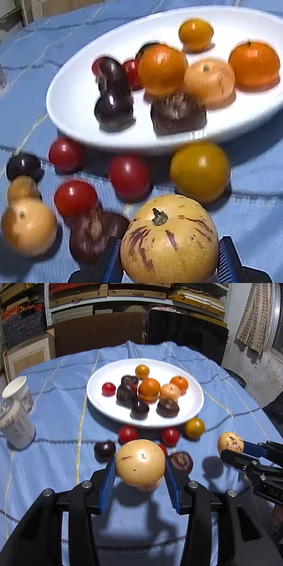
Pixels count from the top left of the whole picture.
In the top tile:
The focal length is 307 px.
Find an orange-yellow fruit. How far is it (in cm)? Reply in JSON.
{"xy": [198, 171], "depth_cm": 17.9}
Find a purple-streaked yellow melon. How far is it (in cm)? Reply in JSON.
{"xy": [169, 245], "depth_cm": 10.3}
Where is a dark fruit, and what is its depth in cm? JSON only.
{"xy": [95, 234], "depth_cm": 17.6}
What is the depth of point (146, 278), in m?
0.103
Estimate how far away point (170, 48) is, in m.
0.251
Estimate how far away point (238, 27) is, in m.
0.325
